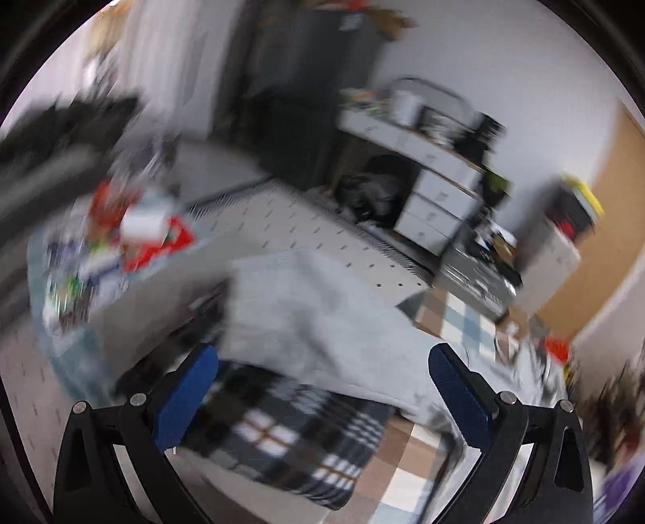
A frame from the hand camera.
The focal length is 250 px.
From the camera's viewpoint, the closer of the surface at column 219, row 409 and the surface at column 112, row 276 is the surface at column 219, row 409.
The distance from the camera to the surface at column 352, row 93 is 127.7 centimetres.
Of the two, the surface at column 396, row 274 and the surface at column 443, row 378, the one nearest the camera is the surface at column 443, row 378.
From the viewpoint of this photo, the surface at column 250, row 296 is 20.3 centimetres away.
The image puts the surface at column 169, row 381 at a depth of 7.3 centimetres.
